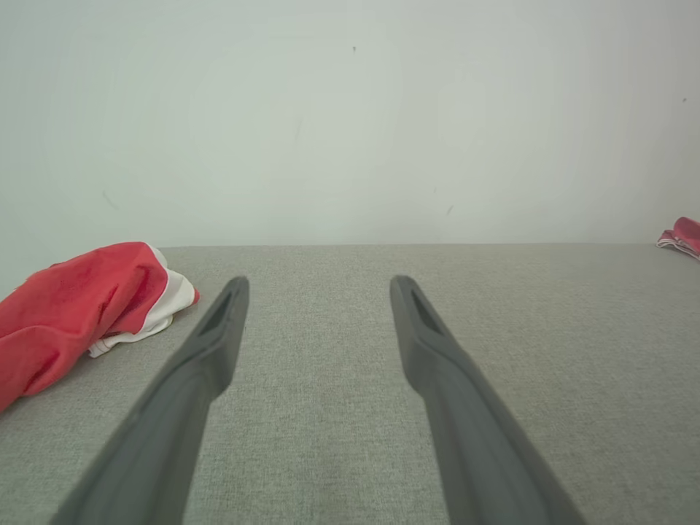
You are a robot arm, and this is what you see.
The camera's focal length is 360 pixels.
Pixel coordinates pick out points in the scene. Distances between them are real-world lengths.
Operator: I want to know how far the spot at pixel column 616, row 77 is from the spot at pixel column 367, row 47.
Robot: about 408 millimetres
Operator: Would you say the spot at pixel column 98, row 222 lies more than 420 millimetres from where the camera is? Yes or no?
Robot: yes
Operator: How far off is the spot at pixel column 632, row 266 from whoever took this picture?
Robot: about 455 millimetres
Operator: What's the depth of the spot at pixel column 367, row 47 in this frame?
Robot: about 528 millimetres
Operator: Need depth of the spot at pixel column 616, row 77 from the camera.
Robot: about 598 millimetres
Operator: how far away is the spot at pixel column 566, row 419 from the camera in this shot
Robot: about 236 millimetres
